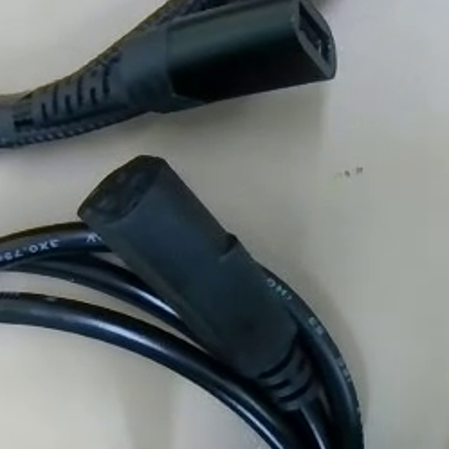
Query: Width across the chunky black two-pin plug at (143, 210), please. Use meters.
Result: Around 0.016 meters
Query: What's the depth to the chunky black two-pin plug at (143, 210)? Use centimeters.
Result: Around 10.1 centimeters
